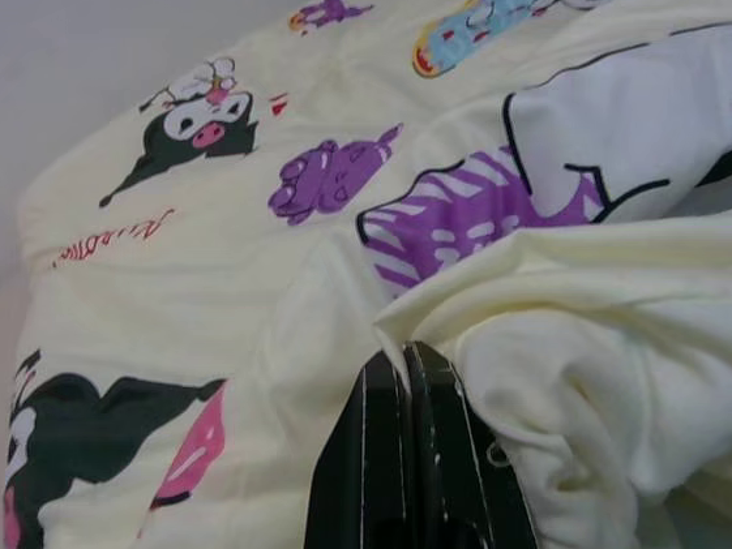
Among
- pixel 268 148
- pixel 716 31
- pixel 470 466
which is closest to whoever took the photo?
pixel 470 466

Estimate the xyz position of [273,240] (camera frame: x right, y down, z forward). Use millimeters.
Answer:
(-68, -25, 393)

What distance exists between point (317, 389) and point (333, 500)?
60mm

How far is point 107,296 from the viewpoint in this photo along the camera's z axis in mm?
439

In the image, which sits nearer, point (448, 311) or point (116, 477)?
point (448, 311)

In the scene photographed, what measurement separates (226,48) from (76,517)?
0.642 metres

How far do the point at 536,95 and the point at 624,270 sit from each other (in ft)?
0.275

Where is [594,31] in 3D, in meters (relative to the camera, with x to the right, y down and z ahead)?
(0.078, -0.083, 0.181)

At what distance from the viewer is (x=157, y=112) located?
67.8cm

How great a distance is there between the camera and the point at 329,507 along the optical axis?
7.2 cm

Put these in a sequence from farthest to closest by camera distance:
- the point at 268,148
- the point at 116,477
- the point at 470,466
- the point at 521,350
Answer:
1. the point at 268,148
2. the point at 116,477
3. the point at 521,350
4. the point at 470,466

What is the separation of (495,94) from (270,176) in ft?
1.040

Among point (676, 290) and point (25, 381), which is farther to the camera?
point (25, 381)

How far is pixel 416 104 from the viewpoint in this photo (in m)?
0.424

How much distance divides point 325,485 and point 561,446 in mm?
36

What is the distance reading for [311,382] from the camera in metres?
0.132

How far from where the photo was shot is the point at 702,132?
0.145 m

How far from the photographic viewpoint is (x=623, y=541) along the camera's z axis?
0.265 ft

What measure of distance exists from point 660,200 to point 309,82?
19.89 inches

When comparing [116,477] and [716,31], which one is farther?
[116,477]

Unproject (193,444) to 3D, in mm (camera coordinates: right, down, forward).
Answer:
(-45, 45, 140)

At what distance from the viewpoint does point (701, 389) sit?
8.7 cm

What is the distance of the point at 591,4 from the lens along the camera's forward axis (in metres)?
0.383
